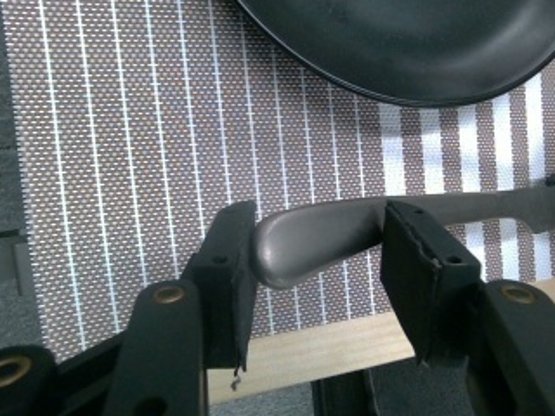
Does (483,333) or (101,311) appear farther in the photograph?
(101,311)

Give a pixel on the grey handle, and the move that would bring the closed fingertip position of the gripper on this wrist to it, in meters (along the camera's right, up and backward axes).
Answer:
[325,238], offset (0.000, 0.000, 0.019)

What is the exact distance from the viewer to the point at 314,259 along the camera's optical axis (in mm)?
91

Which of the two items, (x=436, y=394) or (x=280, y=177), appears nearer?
(x=280, y=177)

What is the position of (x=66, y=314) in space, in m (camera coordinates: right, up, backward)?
(-0.083, -0.042, -0.150)

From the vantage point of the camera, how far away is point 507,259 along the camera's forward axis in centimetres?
20.5

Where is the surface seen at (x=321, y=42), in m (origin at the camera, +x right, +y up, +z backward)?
(0.018, 0.068, -0.155)

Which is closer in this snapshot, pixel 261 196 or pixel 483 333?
pixel 483 333

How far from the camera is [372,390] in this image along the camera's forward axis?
1.080 feet

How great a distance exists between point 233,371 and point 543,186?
7.33 inches

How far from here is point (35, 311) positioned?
0.731 meters

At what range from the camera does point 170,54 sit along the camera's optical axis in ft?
0.511

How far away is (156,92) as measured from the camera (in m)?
0.155

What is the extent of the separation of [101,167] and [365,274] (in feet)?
0.417

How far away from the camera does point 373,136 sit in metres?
0.181

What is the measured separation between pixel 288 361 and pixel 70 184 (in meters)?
0.121

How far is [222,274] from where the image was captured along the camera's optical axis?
0.072 metres

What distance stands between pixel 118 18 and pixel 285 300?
0.453 feet
